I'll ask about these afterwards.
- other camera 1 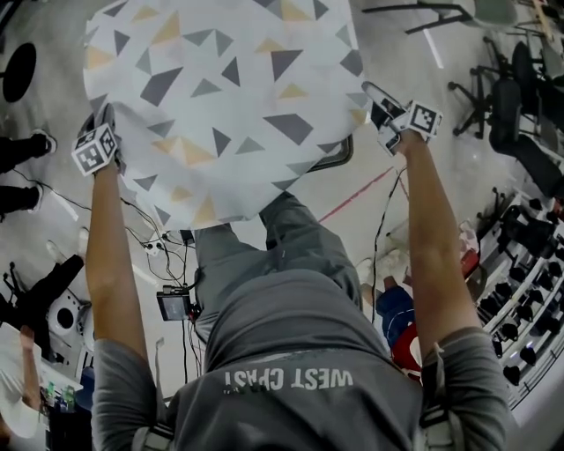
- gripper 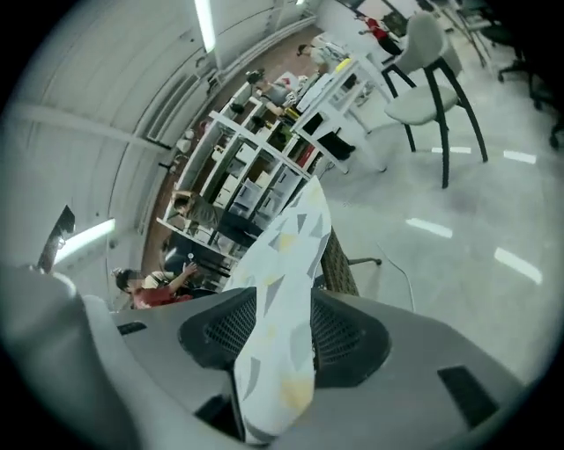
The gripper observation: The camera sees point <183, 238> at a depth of 2.17 m.
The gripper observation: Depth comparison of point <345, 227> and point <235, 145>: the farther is point <235, 145>.
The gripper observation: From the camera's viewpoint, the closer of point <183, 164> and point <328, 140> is point <328, 140>.
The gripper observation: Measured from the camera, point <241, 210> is 2.11 m away.
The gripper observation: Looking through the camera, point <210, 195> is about 2.45 m away.
